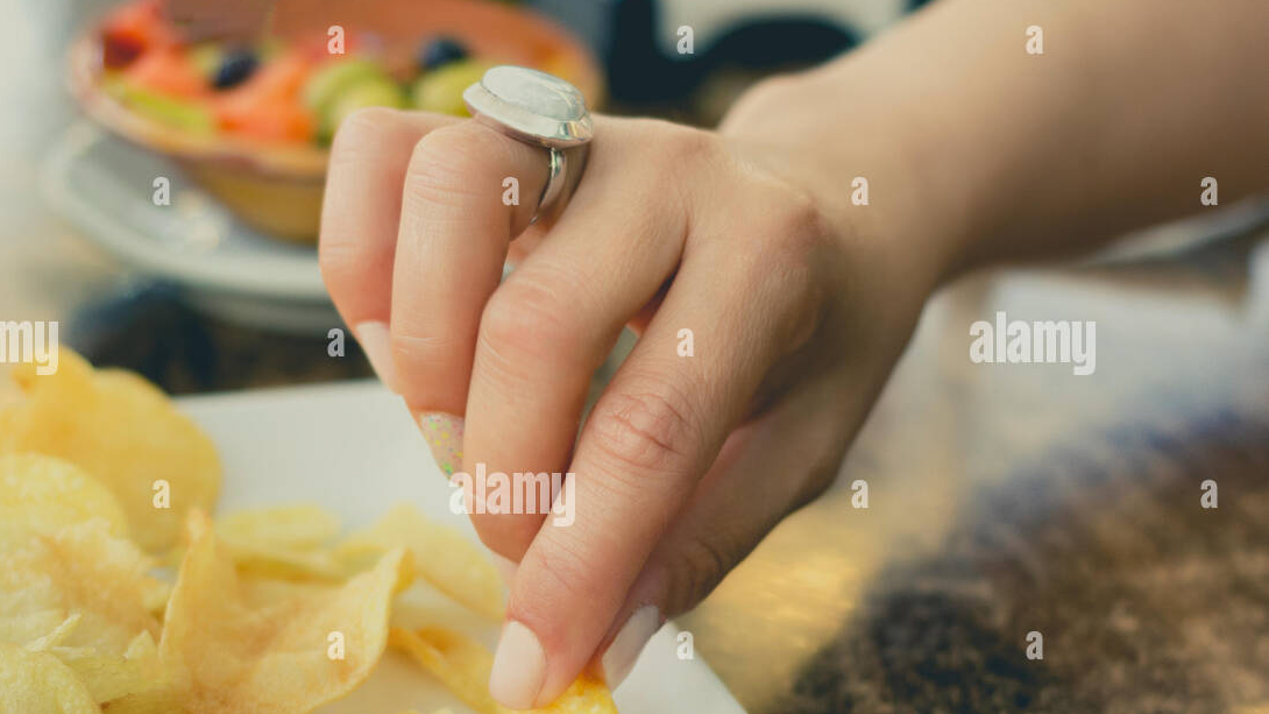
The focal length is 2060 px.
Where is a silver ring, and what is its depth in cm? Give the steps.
Pixel: (538, 125)
Edges: (498, 66), (576, 185)
Apparent span = √((576 − 498)² + (185 − 66)²) = 142 px
Real span ≈ 2.4 cm
Depth = focal length × real span / apparent span = 2060 × 2.4 / 142 = 34.8 cm
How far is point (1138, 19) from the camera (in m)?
0.489
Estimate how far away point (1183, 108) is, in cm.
50.4
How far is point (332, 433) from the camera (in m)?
0.471
